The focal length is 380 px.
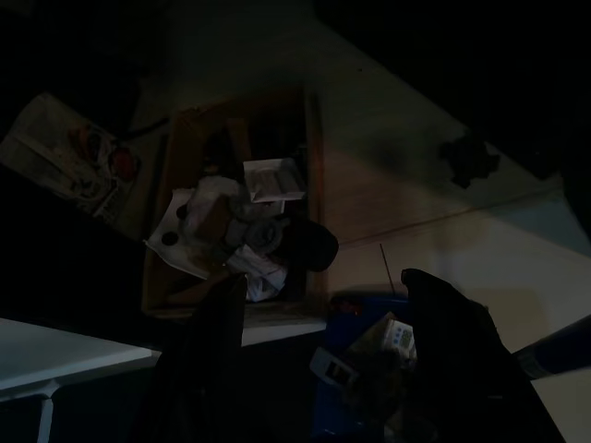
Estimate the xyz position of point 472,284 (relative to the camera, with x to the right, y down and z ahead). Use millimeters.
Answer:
(300, 109, 626)

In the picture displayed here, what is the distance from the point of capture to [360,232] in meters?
0.73

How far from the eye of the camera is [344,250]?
2.372 ft

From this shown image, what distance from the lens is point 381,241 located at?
2.324 ft

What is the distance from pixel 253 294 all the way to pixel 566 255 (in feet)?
1.64

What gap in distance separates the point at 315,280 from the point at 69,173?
24.59 inches

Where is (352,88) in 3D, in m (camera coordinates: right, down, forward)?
(0.141, -0.305, 0.878)

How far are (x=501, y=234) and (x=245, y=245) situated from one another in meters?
0.44

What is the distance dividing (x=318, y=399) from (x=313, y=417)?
2.9 centimetres

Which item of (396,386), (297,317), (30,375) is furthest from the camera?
(30,375)

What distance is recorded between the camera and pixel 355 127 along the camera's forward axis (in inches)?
32.87

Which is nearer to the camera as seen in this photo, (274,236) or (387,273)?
(274,236)

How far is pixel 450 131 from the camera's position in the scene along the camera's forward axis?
76.2 centimetres

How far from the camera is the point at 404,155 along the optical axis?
2.533 feet

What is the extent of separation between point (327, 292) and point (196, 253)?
243 millimetres

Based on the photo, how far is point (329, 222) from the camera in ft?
2.49

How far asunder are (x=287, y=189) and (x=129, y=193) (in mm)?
491

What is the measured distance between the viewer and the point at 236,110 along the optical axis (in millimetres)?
754

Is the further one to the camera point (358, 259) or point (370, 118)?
point (370, 118)

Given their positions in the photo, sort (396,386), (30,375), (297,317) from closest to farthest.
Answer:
(396,386) → (297,317) → (30,375)

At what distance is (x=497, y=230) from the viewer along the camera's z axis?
65.1cm

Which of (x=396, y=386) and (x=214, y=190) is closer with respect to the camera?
(x=396, y=386)

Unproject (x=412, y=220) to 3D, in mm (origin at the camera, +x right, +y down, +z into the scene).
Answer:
(226, 2, 708)
